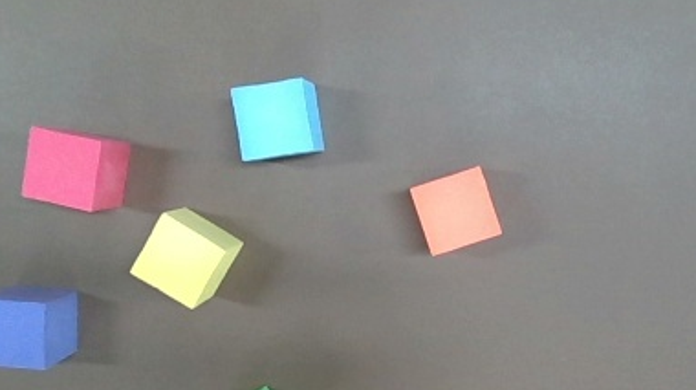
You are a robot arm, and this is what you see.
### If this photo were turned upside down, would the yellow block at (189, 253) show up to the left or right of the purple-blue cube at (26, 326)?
left

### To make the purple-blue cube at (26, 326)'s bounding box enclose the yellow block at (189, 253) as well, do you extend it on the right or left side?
right

